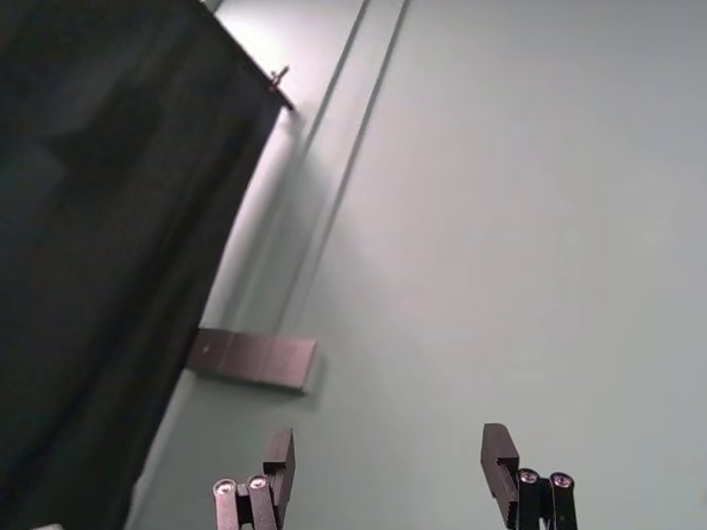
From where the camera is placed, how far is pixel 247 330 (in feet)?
3.051

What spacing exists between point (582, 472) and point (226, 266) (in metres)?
0.774

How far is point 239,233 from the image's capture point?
1.079 m

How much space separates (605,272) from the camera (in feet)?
2.481

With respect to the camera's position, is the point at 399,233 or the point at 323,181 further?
the point at 323,181

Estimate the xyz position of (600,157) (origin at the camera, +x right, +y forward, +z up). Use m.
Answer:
(0.462, 0.868, 0.201)

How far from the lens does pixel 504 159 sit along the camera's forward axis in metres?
0.939

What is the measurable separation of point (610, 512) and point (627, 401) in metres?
0.151

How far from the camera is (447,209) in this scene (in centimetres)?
92.4

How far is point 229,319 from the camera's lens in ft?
3.147

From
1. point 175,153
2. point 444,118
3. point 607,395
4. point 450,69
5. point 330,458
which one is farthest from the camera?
point 450,69

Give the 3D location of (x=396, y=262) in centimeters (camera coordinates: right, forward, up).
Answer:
(8.2, 90.1, 0.6)

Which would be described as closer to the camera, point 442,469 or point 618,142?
point 442,469

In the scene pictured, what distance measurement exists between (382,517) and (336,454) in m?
0.117

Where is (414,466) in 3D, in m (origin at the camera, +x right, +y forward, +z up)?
(0.092, 0.702, -0.305)

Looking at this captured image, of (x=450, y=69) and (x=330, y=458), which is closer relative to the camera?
(x=330, y=458)

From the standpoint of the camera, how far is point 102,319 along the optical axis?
2.635 feet

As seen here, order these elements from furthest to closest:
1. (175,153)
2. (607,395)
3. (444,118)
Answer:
(444,118) → (175,153) → (607,395)

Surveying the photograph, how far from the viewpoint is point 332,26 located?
1366mm

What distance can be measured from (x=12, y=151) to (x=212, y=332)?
0.438 m

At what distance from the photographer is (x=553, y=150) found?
91.2 cm

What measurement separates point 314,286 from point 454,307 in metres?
0.282

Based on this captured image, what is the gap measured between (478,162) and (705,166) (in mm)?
386
